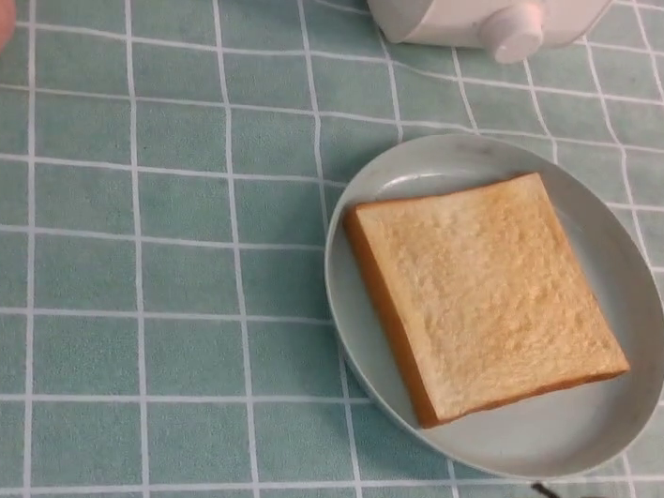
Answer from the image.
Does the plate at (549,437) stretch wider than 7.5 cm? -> Yes.
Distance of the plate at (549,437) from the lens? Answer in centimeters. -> 42 cm.
